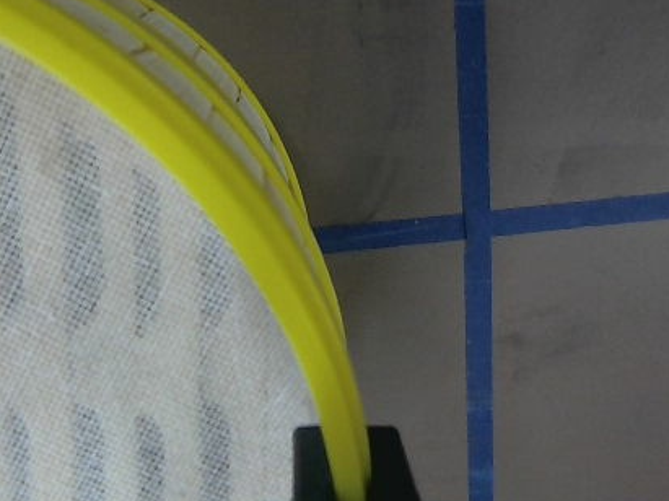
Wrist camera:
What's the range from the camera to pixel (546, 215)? That's 273 millimetres.
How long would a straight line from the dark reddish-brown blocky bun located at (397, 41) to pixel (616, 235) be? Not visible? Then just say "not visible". not visible
